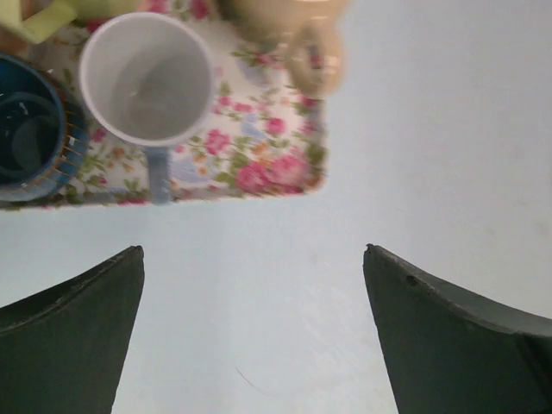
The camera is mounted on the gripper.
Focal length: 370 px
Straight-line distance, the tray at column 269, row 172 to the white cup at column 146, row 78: 11 cm.
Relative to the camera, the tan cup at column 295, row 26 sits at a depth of 23 cm.
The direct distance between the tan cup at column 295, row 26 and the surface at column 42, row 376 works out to 22 cm.
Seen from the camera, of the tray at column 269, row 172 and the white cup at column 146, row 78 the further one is the tray.
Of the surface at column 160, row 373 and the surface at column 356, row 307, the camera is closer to the surface at column 160, row 373.
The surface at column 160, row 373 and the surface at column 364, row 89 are 29 cm apart.
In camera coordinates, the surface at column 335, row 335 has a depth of 32 cm.
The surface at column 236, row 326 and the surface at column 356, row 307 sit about 11 cm from each other.
